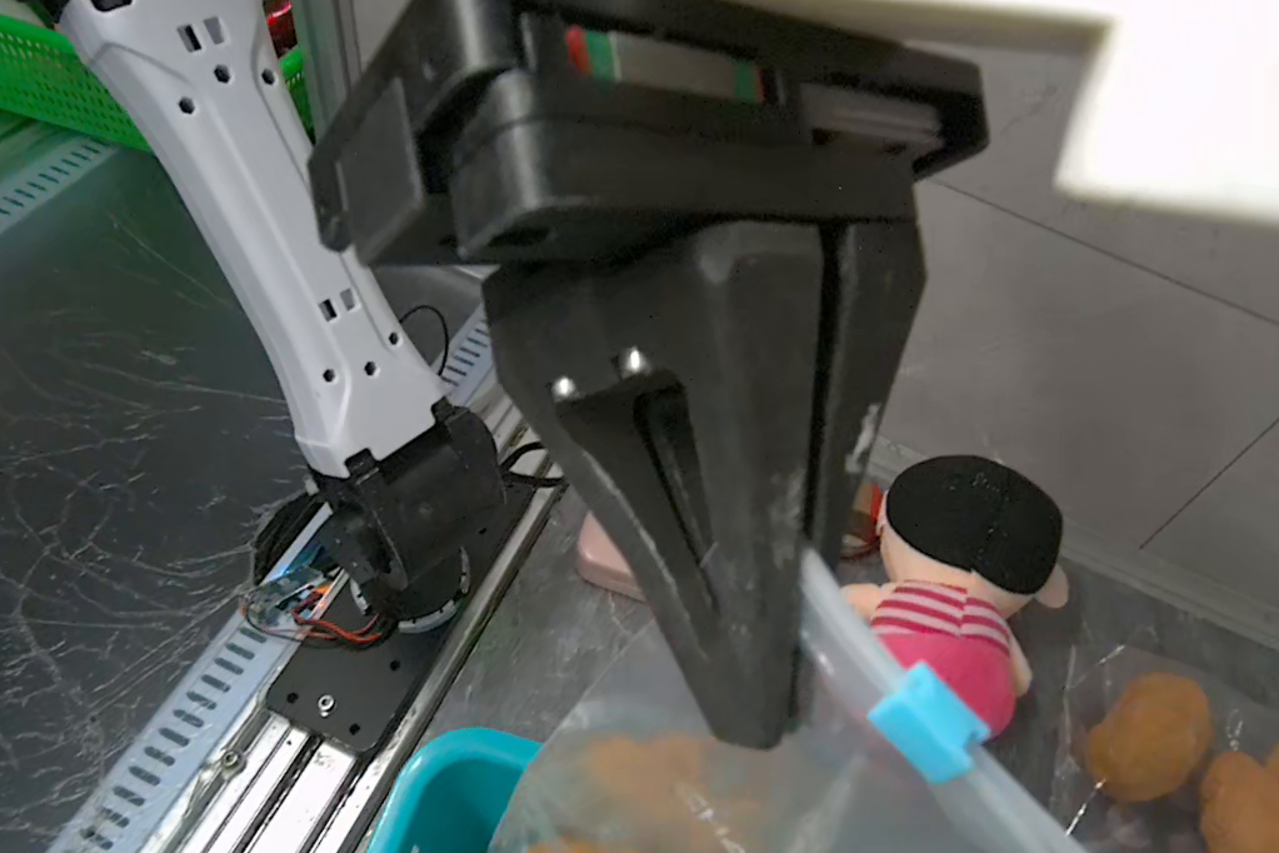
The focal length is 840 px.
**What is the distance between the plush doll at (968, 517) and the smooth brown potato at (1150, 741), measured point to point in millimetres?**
161

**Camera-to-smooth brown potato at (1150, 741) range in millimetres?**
500

